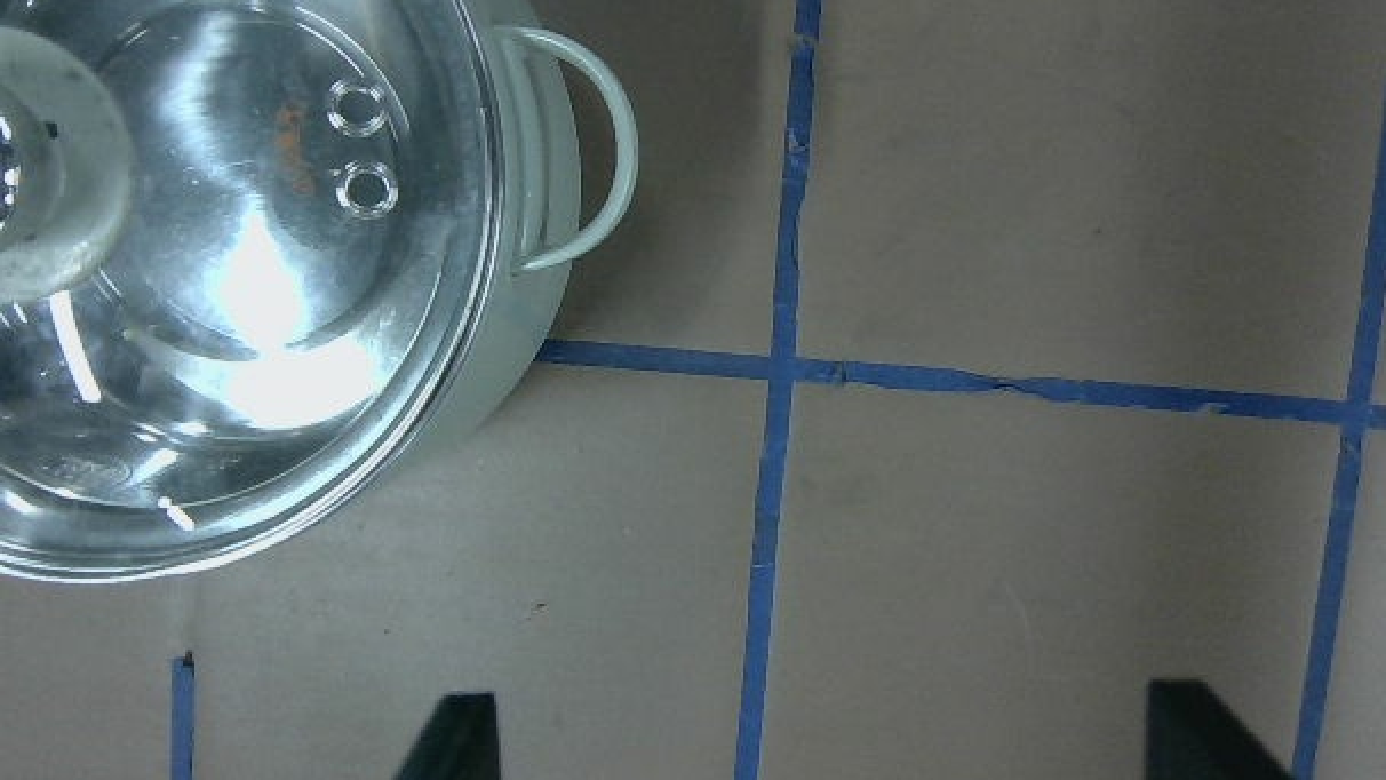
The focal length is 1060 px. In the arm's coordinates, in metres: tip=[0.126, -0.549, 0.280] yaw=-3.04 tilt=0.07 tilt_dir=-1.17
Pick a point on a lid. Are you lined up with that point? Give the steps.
Lid: pixel (252, 140)
Where the gripper would land: (783, 435)
Gap right in the image ≈ -0.177 m
Gap up in the image ≈ 0.116 m
Image right, in the arm's axes = (cos(yaw), sin(yaw)) = (cos(-3.04), sin(-3.04)) = (-0.995, -0.101)
Image up, in the arm's axes = (-sin(yaw), cos(yaw)) = (0.101, -0.995)
Move = gap right × image right + gap up × image up = -0.177 × (-0.995, -0.101) + 0.116 × (0.101, -0.995) = (0.188, -0.098) m
Target = tip + move = (0.126, -0.549) + (0.188, -0.098) = (0.314, -0.647) m
Length of the move = √(0.188² + (-0.098)²) = 0.212 m
Lined up (within 0.02 m)? 0.212 ≥ 0.02, so no
